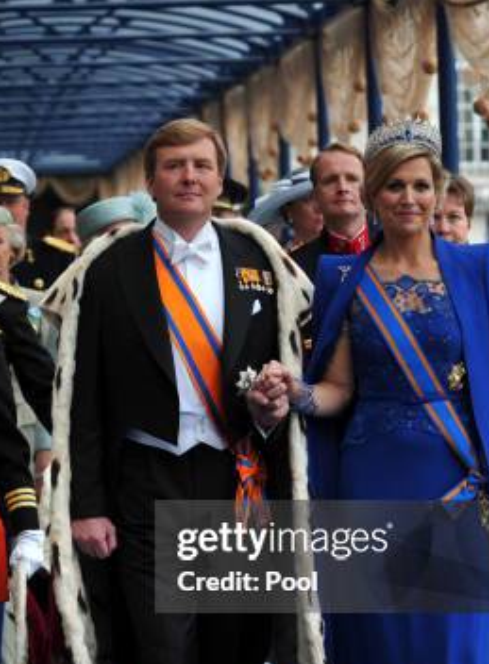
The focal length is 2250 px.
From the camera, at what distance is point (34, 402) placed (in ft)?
21.2

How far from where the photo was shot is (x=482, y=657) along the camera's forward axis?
5.38m

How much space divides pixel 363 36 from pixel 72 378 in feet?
29.4

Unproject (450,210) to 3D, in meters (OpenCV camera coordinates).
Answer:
(0.67, -0.40, 7.36)

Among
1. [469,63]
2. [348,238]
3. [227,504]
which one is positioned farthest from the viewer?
[469,63]

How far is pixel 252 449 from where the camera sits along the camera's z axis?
5.45 meters

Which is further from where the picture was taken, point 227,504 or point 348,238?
point 348,238

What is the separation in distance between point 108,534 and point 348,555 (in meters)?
0.60

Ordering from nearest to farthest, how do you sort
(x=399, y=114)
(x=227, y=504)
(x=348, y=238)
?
(x=227, y=504) → (x=348, y=238) → (x=399, y=114)

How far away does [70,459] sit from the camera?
540 centimetres

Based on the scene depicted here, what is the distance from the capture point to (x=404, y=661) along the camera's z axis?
17.8 feet

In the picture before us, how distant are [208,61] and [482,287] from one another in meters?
13.3

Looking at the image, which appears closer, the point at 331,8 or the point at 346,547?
the point at 346,547

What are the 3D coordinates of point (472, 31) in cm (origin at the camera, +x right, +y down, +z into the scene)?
(109, -144, 1082)

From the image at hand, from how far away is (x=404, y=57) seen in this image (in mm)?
12651

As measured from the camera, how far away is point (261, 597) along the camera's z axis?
216 inches

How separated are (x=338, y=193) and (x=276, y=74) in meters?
11.1

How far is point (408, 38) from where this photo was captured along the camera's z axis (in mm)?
12661

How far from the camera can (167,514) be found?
5.34 metres

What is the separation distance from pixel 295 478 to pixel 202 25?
12882 millimetres

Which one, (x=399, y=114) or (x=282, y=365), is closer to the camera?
(x=282, y=365)

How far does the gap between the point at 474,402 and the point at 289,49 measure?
477 inches

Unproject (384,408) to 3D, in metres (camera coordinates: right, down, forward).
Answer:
(0.34, 0.19, 5.46)
